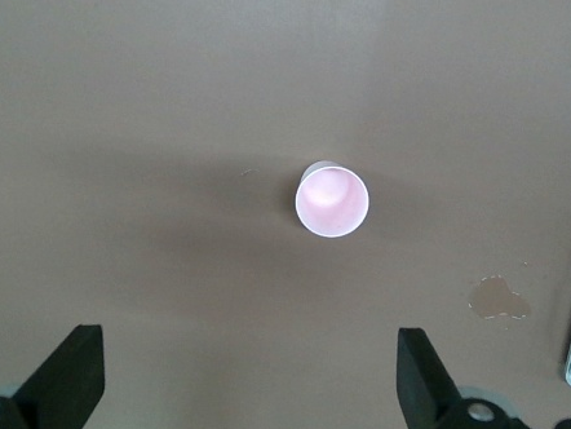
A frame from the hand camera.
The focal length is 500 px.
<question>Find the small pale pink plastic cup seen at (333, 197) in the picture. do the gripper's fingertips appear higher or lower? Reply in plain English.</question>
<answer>The gripper's fingertips are lower in the picture.</answer>
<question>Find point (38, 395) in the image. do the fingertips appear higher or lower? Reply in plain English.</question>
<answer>The fingertips are higher in the image.</answer>
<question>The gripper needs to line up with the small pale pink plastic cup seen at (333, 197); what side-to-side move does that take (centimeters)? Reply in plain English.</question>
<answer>Measured sideways from the fingers, the position of the small pale pink plastic cup seen at (333, 197) is 6.9 cm right.</answer>
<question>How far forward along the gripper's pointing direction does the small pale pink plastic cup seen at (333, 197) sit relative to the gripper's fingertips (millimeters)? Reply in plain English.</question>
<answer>The small pale pink plastic cup seen at (333, 197) lies ahead of the gripper tips, along the gripper axis, by 432 mm.</answer>
